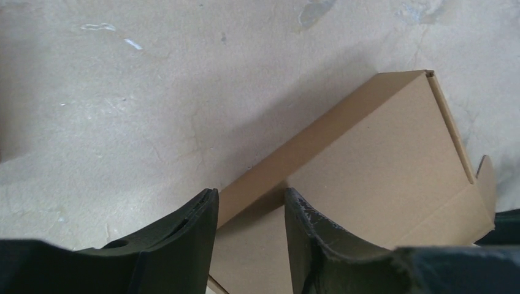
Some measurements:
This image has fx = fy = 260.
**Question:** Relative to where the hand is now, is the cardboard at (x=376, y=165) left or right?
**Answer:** Right.

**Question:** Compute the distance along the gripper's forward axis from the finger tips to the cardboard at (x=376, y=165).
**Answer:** 1.9 cm.

